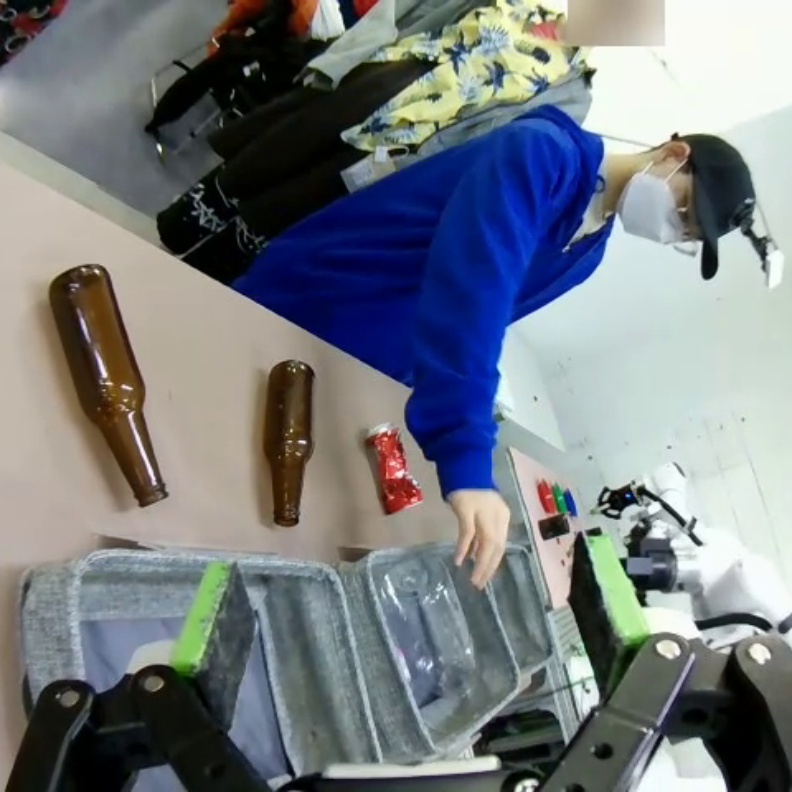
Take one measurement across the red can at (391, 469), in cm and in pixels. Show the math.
Physical size ≈ 12.4 cm
Edges: (377, 426), (405, 509)
Size in the image = sqrt((405 - 377)^2 + (509 - 426)^2) = 88 px
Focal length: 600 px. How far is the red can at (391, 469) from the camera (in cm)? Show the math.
Distance from the camera = focal length * physical size / size in the image = 600 * 12.4 / 88 = 84.5 cm
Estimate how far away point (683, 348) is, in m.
3.400
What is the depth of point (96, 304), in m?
0.422
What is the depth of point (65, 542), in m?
0.377
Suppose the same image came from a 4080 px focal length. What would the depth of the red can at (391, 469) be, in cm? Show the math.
Distance from the camera = focal length * physical size / size in the image = 4080 * 12.4 / 88 = 574.9 cm
